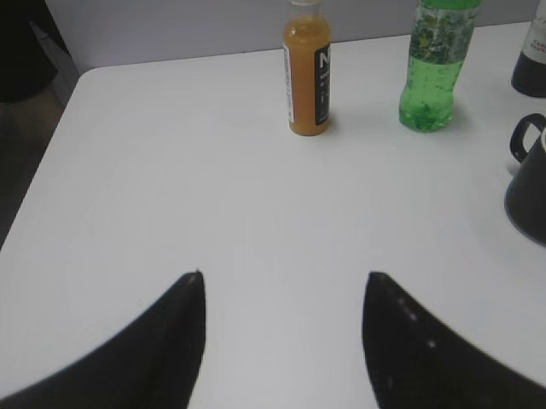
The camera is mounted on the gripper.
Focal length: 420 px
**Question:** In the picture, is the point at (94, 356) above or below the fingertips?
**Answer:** Below.

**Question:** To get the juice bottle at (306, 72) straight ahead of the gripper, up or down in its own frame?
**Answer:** Up.

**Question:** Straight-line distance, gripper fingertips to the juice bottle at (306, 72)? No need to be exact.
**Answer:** 34 cm.

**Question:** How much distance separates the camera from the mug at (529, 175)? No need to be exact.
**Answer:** 34 cm.

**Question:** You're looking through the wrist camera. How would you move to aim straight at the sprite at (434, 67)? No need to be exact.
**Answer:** 15 cm right, 4 cm up.

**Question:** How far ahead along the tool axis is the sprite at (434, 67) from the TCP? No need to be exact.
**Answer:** 33 cm.

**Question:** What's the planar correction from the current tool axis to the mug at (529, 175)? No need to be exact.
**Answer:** 20 cm right, 3 cm down.

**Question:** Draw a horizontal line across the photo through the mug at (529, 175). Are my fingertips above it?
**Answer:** No.

